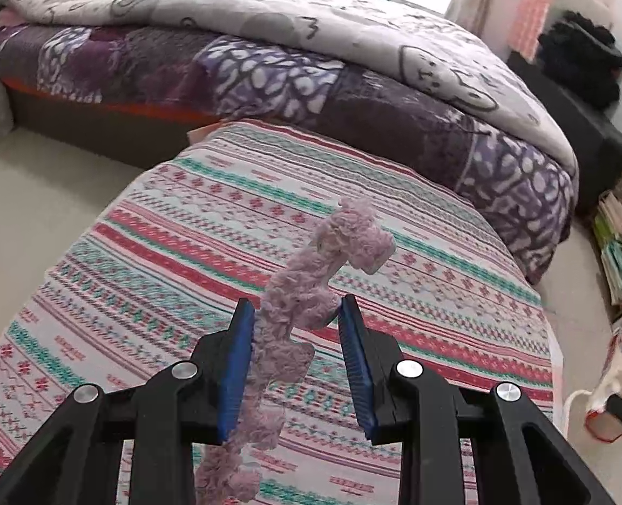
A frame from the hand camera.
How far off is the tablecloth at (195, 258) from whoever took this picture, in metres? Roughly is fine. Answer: About 0.34 m
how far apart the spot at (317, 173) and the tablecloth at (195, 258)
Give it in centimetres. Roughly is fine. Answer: About 21 cm
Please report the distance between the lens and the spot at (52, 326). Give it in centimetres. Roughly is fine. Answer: About 25 cm
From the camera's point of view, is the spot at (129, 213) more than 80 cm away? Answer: No
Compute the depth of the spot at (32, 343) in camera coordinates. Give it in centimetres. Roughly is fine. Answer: About 24 cm
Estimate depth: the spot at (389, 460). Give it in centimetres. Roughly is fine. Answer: About 25 cm
